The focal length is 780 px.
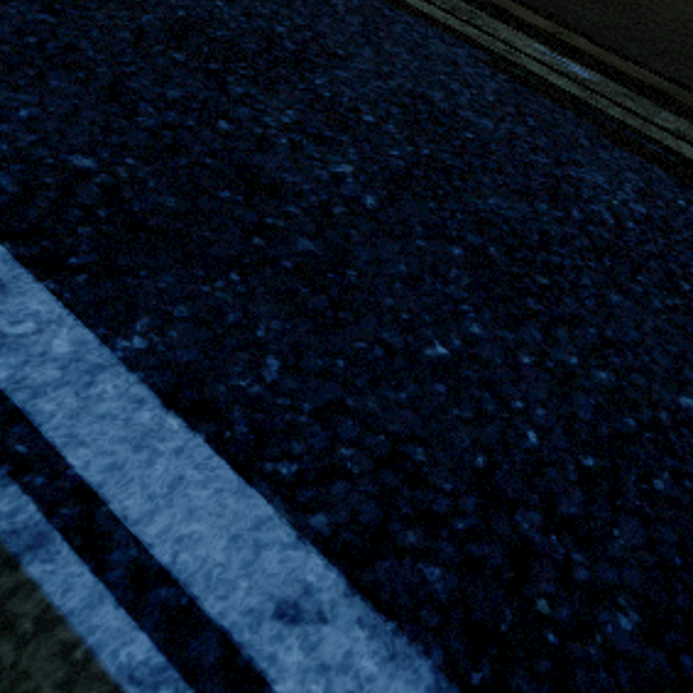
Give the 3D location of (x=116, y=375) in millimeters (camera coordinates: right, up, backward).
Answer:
(-371, -37, -1338)

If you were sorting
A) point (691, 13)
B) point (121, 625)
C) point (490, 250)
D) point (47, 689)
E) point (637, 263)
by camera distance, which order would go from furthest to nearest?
point (691, 13), point (637, 263), point (490, 250), point (121, 625), point (47, 689)

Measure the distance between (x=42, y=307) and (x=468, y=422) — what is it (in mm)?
790

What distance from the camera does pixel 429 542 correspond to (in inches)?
50.4

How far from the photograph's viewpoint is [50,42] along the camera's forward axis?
2.18 metres

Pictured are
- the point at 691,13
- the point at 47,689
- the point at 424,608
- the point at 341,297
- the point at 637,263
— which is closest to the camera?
the point at 47,689

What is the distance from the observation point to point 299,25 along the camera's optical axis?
9.77 ft

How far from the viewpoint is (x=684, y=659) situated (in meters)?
1.26

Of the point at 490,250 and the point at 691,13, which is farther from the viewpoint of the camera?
the point at 691,13

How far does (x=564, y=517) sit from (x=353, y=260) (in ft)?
2.40

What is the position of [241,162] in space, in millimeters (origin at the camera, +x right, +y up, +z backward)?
(-269, 478, -1993)

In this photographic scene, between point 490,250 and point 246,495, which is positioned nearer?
point 246,495

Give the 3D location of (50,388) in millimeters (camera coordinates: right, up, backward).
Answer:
(-453, -53, -1280)

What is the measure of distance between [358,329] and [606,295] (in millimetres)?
801

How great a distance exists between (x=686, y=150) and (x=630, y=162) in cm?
57

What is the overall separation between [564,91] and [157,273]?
99.9 inches

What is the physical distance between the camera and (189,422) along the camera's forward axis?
131 cm

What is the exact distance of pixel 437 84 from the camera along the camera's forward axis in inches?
116

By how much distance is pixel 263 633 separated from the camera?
1.10 m

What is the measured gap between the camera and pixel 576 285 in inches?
80.6

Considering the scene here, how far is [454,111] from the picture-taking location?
2.77 metres

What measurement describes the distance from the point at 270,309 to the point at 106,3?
1.57 metres

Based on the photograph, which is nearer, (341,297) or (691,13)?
(341,297)
